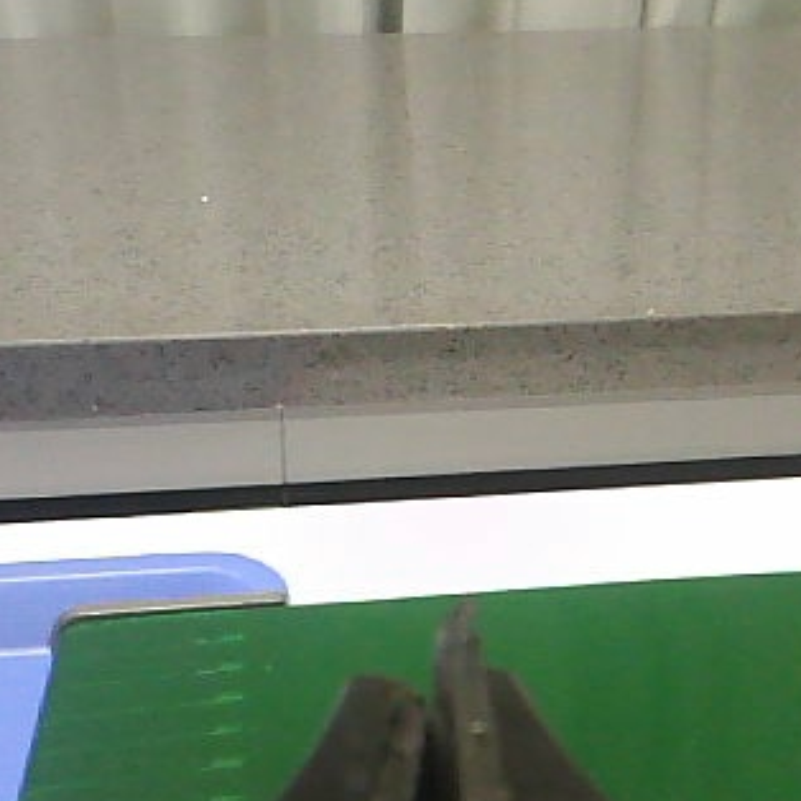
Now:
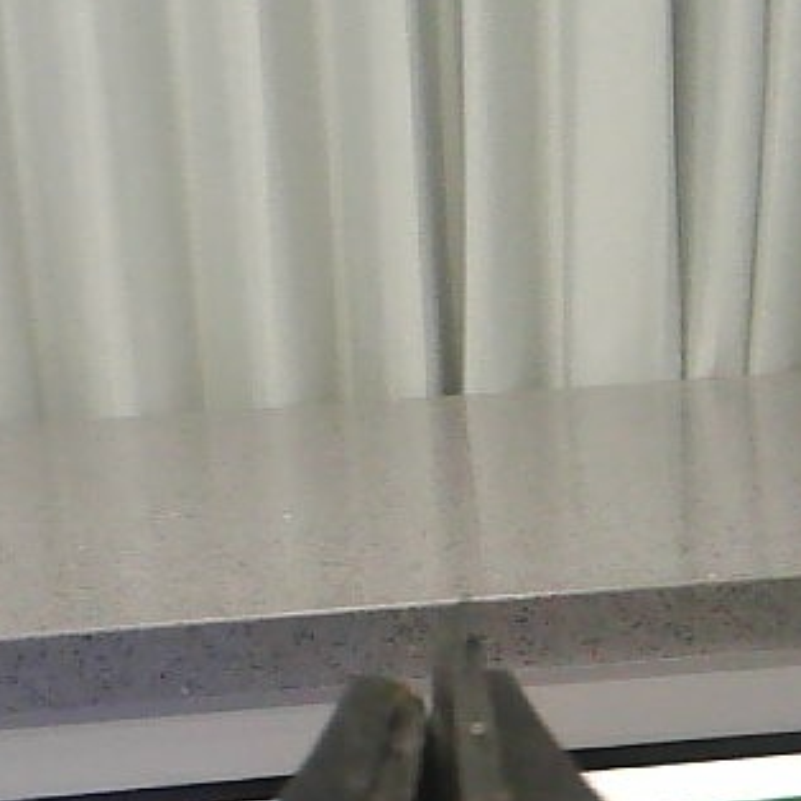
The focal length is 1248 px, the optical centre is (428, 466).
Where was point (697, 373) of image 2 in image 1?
[658, 20]
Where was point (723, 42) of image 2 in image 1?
out of view
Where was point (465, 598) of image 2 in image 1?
[392, 325]
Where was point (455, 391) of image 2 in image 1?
[392, 28]
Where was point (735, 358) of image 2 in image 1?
[701, 6]
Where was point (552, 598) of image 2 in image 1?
[482, 328]
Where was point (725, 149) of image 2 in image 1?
out of view
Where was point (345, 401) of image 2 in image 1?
[271, 33]
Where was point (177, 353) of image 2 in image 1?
out of view
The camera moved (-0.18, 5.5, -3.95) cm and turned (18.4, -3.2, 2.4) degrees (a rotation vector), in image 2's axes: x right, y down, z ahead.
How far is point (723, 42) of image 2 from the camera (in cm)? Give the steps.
Same point in image 1: out of view, so can't triangulate
Depth: about 114.2 cm
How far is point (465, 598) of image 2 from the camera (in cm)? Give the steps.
Same point in image 1: (392, 325)
Lens distortion: small
With the camera's turn undone = (392, 325) rotated by (-18.4, 3.2, -2.4) degrees = (465, 730)
Parallax in y = 730 - 598 = 132 px
Pixels from centre = 730 - 466 = 264 px
Depth = (focal length * move down - pixels from centre * move ahead) / parallax = (1248 * 5.5 - 264 * (-3.95)) / 132 = (6864 - (-1042.8)) / 132 = 7906.8 / 132 = 59.9 cm
